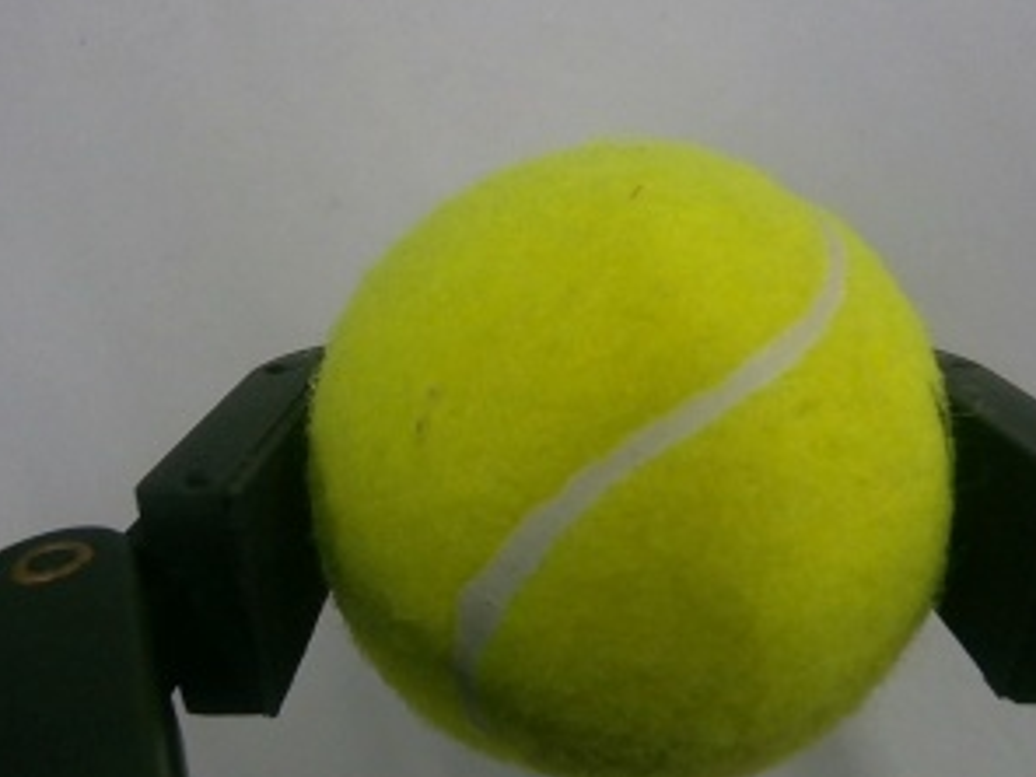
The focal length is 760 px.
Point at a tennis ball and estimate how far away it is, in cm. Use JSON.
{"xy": [631, 453], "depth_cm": 6.3}
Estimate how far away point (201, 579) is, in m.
0.07
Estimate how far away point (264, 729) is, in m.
0.15
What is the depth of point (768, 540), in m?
0.06
